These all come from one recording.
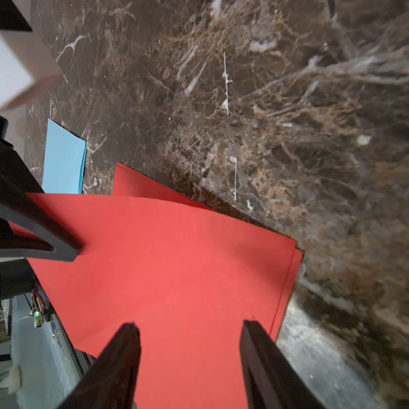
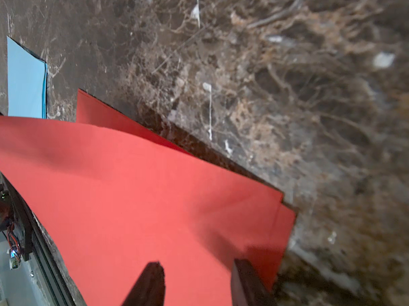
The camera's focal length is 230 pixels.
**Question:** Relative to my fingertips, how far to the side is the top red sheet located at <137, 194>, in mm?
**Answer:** Left by 38 mm

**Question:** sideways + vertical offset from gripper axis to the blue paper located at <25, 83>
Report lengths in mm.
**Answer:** Left by 227 mm, up by 23 mm

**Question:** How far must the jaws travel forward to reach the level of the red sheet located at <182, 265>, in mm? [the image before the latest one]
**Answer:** 55 mm

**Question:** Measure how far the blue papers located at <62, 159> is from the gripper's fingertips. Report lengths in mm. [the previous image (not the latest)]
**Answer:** 342 mm

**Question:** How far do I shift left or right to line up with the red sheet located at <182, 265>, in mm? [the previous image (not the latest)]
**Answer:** Left by 5 mm

